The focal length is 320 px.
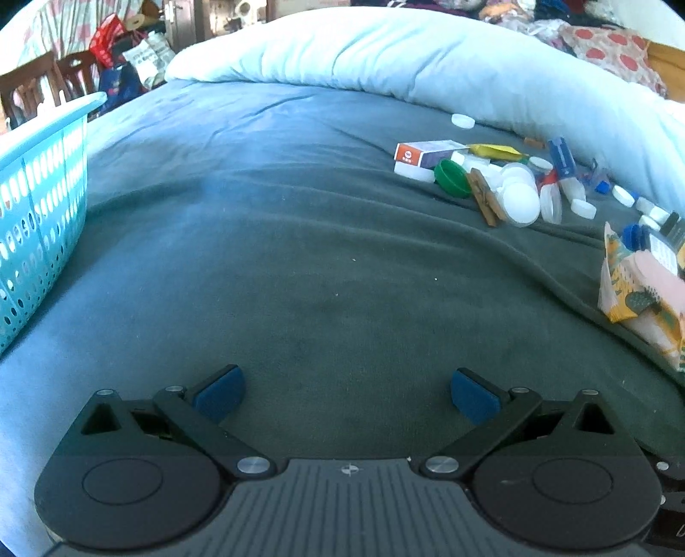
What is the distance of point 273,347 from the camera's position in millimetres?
152

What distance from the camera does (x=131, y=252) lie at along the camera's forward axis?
0.19 m

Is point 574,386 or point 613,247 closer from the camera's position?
point 574,386

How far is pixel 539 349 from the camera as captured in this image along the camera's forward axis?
0.16m

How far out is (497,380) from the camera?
5.70 inches

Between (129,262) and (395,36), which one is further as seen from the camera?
(395,36)

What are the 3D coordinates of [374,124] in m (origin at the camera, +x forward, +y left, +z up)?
(0.409, -0.035, 0.240)

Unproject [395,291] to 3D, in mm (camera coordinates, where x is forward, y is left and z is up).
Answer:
(183, -26, 1)

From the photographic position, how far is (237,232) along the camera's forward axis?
21.0cm

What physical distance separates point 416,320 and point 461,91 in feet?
1.60

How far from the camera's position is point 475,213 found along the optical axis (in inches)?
10.13

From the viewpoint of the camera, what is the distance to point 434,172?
0.868ft

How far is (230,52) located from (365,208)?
2.327 feet

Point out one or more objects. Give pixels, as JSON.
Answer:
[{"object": "basket", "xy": [39, 206]}, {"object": "pouch", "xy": [642, 291]}]

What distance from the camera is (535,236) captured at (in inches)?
9.54

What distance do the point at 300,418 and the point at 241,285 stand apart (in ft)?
0.28

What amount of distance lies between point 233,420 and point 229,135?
1.248ft

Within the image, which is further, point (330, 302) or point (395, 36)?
point (395, 36)
